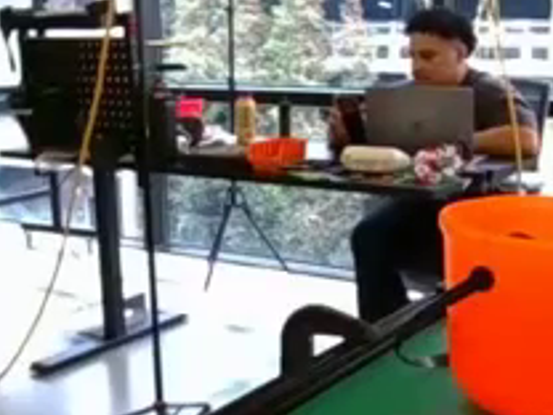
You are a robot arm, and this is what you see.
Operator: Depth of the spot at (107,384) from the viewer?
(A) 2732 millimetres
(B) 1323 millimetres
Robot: A
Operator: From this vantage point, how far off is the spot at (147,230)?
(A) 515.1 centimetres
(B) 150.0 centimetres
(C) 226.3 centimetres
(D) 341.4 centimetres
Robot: D
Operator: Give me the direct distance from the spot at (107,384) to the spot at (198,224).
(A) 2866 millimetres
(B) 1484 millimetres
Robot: B
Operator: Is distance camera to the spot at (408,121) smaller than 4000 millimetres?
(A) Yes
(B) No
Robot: A
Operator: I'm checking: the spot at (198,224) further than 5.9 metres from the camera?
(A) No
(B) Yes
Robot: A
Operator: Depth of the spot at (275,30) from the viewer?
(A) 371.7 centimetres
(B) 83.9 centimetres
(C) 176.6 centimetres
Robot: A
